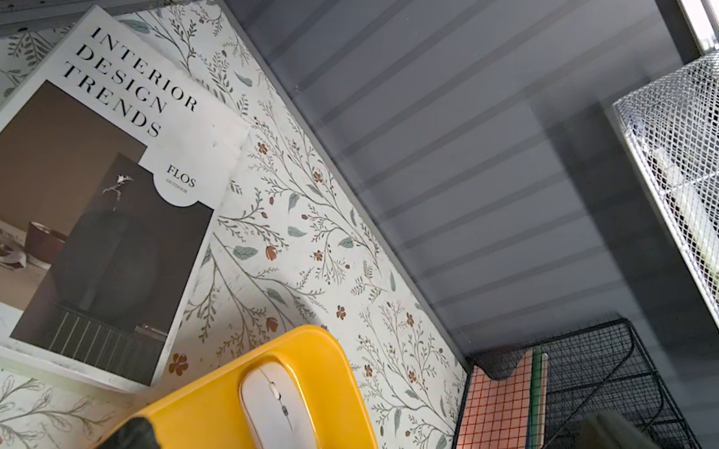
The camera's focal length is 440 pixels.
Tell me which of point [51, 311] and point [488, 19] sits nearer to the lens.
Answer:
Point [51, 311].
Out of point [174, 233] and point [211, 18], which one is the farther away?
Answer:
Point [211, 18].
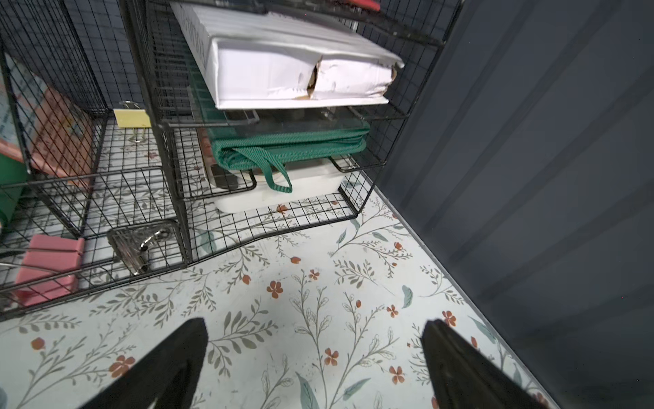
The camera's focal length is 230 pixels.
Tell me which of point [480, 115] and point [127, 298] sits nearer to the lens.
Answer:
Point [127, 298].
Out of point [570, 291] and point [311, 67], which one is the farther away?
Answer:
Point [570, 291].
